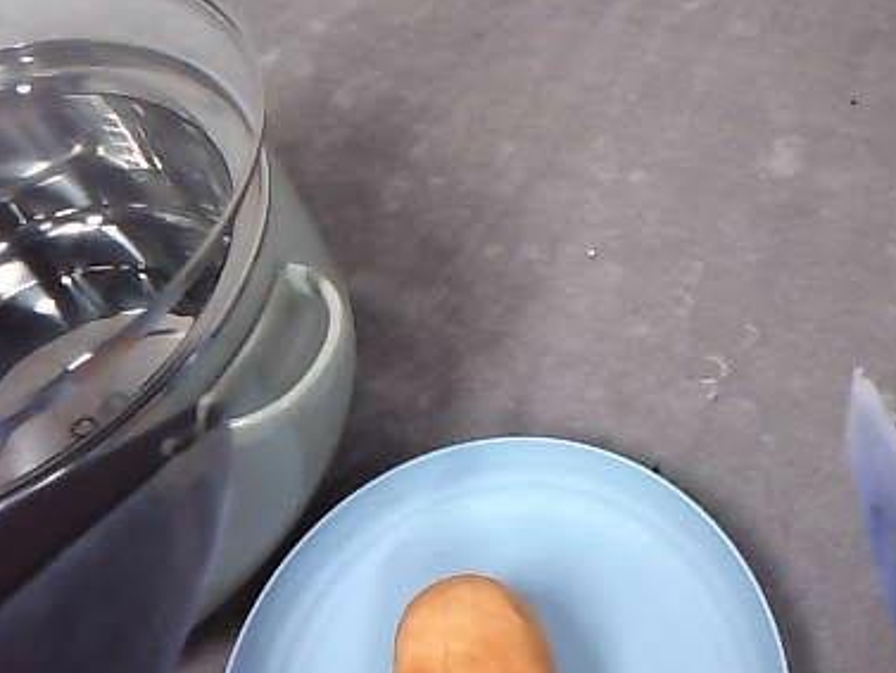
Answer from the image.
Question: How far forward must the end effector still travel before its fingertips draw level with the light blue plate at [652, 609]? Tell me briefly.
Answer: 20.6 cm in the pointing direction.

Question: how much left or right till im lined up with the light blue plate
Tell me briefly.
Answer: Around 4.0 cm to the right.

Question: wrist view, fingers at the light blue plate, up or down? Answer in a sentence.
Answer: That's a move down.

